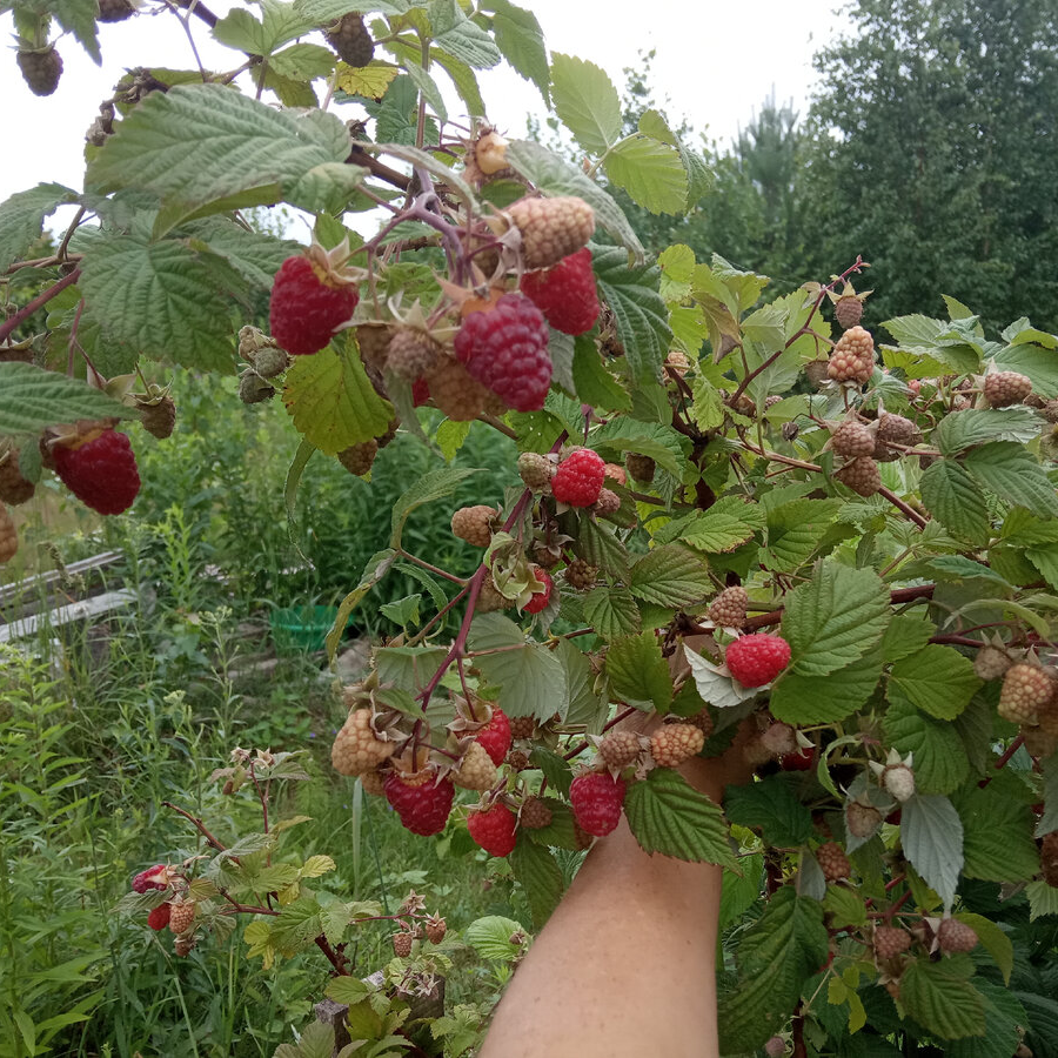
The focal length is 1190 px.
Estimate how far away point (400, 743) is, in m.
0.334
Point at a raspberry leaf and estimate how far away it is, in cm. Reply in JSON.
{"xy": [14, 397], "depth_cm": 27.9}
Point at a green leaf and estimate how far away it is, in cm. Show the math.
Position in the image: (214, 147)
Edges: (93, 155), (347, 135)
Size in pixels = sqrt((347 - 93)^2 + (155 - 135)^2) = 255 px
Physical size ≈ 5.6 cm
Distance from the camera = focal length * physical size / size in pixels = 1190 * 5.6 / 255 = 26.1 cm
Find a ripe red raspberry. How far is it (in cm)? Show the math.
Position in the image: (508, 352)
Edges: (488, 308), (534, 410)
Size in pixels = sqrt((534 - 488)^2 + (410 - 308)^2) = 112 px
Physical size ≈ 2.4 cm
Distance from the camera = focal length * physical size / size in pixels = 1190 * 2.4 / 112 = 25.5 cm
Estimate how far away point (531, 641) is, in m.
0.379
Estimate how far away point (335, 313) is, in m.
0.284
